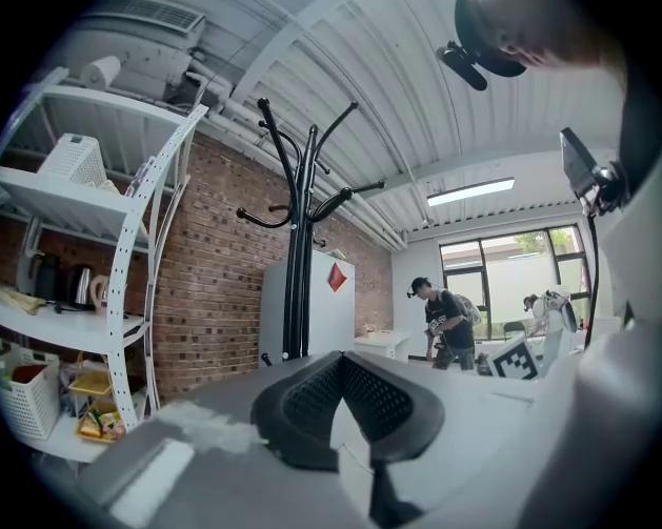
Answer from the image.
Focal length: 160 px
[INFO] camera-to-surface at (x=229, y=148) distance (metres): 1.1
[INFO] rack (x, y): (x=299, y=260)
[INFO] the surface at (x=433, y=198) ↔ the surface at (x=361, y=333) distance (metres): 2.1
